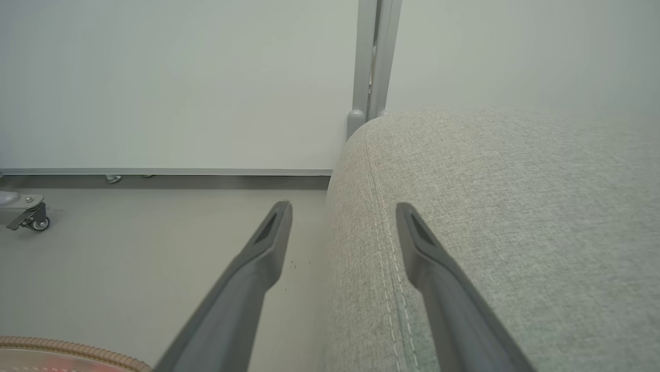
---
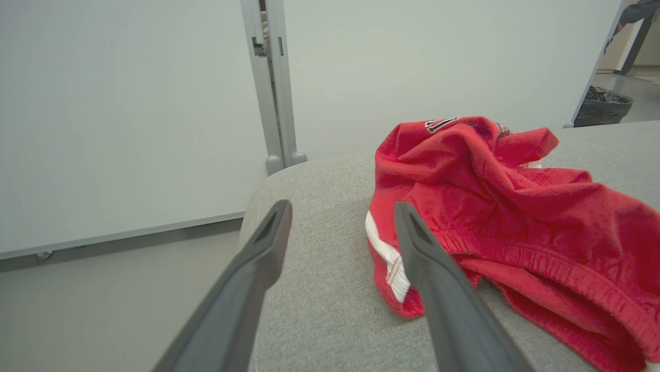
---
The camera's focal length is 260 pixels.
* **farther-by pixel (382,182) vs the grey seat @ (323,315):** 0.043 metres
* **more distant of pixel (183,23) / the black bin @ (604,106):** the black bin @ (604,106)
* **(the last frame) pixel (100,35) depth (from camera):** 0.469 metres
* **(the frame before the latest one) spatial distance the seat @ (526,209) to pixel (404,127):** 0.142 metres
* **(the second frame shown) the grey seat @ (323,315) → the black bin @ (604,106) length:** 1.246 metres
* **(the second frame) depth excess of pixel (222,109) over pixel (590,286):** 0.452 metres
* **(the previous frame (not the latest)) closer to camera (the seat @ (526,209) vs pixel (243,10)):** the seat @ (526,209)
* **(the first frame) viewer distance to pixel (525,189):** 0.162 metres
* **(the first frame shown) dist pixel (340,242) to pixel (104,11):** 0.615 metres
